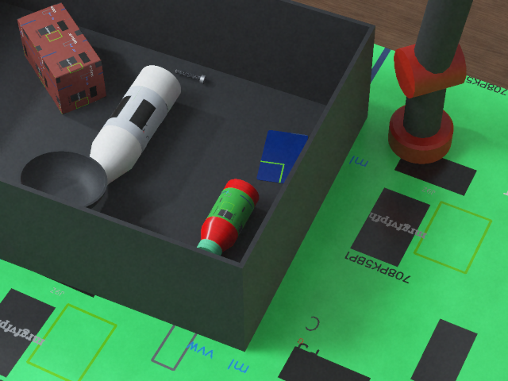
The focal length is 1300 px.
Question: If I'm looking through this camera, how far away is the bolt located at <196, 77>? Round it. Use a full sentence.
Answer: The scene depth at the bolt located at <196, 77> is 1.8 m.

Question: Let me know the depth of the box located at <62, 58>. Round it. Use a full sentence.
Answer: The picture puts the box located at <62, 58> at a depth of 1.7 m.

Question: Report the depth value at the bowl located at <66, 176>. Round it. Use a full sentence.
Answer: From the lens, the bowl located at <66, 176> is about 1.6 m away.

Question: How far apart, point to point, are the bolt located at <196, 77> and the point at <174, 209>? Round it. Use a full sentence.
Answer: The bolt located at <196, 77> and the point at <174, 209> are 0.2 m apart.

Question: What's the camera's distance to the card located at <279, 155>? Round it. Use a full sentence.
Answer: The range from the camera to the card located at <279, 155> is 1.7 m.

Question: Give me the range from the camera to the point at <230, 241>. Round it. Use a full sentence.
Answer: The z-distance from the camera to the point at <230, 241> is 1.6 m.

